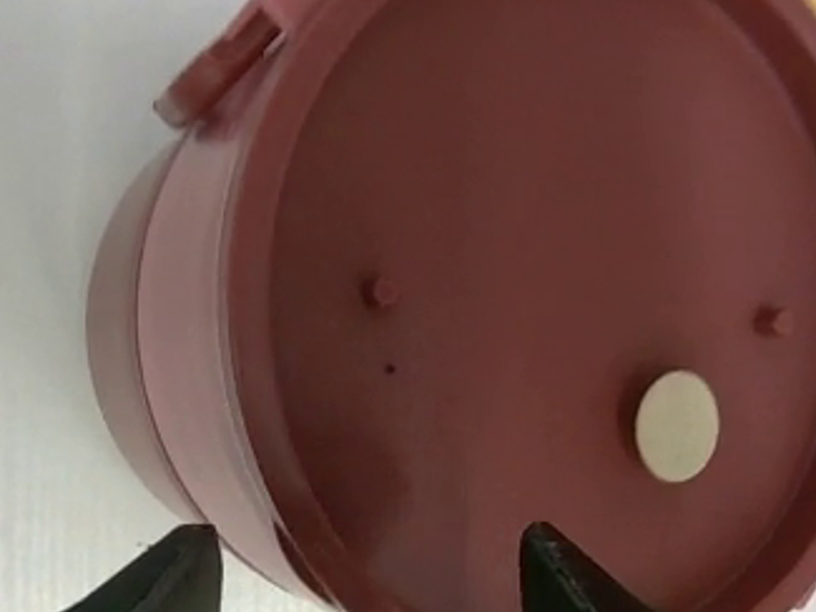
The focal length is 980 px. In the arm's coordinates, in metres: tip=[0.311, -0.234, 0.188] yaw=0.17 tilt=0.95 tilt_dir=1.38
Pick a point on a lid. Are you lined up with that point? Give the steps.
Lid: at (563, 164)
Where the gripper would land if it went straight down: (349, 545)
Error right in the picture ≈ 0.045 m
Error up in the picture ≈ 0.064 m
Picture right, in the arm's axes = (cos(yaw), sin(yaw)) = (cos(0.17), sin(0.17)) = (0.986, 0.169)
Picture up, in the arm's axes = (-sin(yaw), cos(yaw)) = (-0.169, 0.986)
Move = error right * picture right + error up * picture up = 0.045 * (0.986, 0.169) + 0.064 * (-0.169, 0.986) = (0.034, 0.071) m
New position = tip + move = (0.311, -0.234) + (0.034, 0.071) = (0.345, -0.163) m
Length of the move = sqrt(0.034^2 + 0.071^2) = 0.079 m
Lined up (within 0.02 m)? 0.079 >= 0.02, so no
